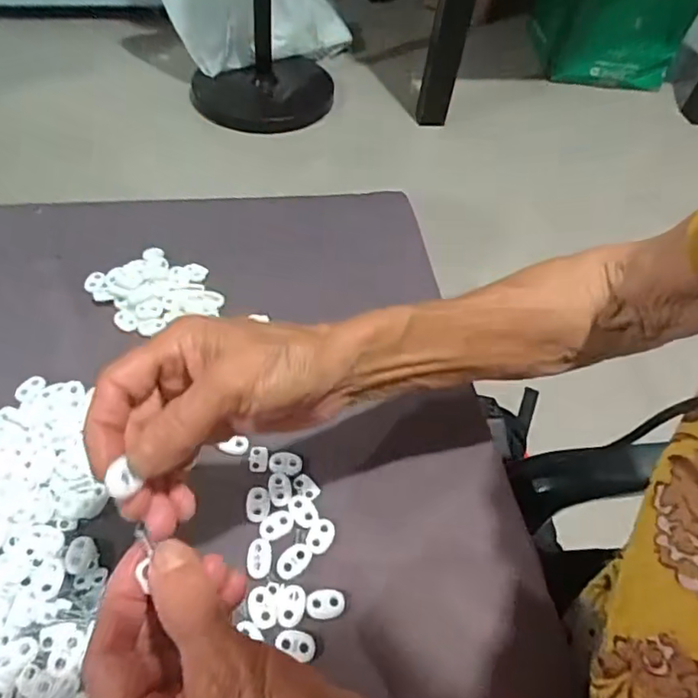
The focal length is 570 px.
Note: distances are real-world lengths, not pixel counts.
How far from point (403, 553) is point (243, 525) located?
10.3 centimetres

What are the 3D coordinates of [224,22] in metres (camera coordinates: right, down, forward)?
(-0.340, -0.888, 1.450)

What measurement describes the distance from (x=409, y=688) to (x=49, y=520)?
23.4 centimetres

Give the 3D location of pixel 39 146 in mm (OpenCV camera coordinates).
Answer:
(-699, -458, 1211)

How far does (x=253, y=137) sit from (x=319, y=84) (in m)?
0.383

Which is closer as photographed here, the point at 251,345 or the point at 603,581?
the point at 251,345

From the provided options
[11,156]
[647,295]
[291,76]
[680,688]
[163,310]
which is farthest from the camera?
[291,76]

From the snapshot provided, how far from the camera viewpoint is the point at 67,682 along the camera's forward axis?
12.18 inches

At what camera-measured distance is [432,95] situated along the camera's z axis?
152.2cm

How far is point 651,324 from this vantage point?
1.140 ft

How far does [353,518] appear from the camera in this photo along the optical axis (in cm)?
38.3

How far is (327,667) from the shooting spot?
0.334 meters

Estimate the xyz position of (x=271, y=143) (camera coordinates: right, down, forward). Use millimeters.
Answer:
(-209, -552, 1468)

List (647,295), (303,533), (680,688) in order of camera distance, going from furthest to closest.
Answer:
1. (303,533)
2. (647,295)
3. (680,688)

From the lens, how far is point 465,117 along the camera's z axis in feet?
5.711

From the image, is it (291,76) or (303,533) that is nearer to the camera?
(303,533)

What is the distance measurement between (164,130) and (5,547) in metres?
1.238

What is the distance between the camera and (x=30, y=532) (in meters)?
0.349

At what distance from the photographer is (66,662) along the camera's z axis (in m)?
0.313

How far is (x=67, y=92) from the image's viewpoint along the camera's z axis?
4.076 feet

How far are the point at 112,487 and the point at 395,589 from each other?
0.201m

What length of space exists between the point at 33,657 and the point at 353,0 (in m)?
2.095

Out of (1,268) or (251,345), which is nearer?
(251,345)
